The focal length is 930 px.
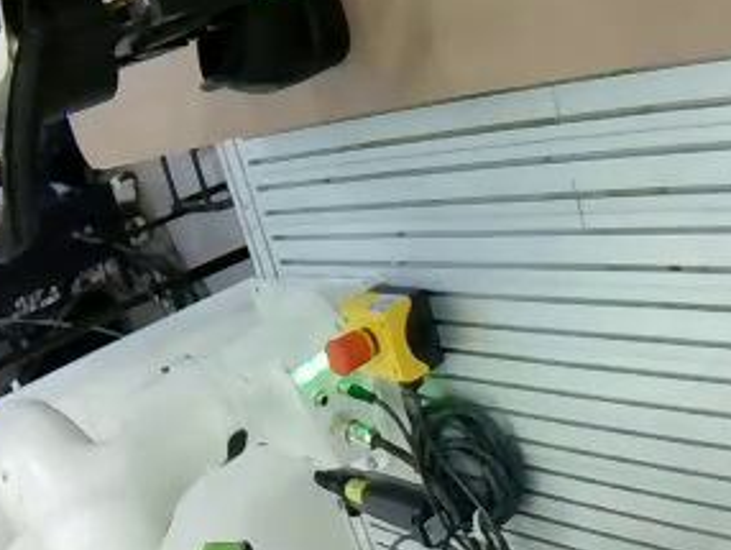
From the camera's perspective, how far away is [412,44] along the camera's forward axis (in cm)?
57.3

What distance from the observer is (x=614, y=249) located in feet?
2.270

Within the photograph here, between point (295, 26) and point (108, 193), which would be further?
point (108, 193)

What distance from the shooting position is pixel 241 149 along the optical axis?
3.473ft

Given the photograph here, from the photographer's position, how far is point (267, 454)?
124.1 cm

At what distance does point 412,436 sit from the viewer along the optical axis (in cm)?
95.2

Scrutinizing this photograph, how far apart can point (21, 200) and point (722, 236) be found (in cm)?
45.2

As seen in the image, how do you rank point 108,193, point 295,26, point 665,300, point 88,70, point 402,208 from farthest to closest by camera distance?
point 108,193
point 402,208
point 665,300
point 295,26
point 88,70

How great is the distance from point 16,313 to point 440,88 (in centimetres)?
305.8

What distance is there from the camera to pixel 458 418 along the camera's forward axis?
0.911 metres

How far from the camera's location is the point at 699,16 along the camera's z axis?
414 mm

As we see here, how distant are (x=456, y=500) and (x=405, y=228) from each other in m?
0.290

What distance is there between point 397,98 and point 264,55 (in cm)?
9.2

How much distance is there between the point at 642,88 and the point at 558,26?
15.7 cm

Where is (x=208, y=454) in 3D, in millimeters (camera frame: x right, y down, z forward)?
(-160, 177, 911)

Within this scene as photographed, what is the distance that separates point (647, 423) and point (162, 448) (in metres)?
0.459

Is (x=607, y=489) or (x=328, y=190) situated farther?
(x=328, y=190)

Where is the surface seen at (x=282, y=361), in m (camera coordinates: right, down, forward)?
(-0.088, 0.090, 0.964)

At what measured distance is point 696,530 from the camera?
742mm

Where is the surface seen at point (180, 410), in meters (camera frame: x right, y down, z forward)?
(-0.186, 0.133, 0.906)

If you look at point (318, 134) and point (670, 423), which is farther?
point (318, 134)

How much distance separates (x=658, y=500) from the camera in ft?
2.504

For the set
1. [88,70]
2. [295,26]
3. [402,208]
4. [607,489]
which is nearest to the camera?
[88,70]
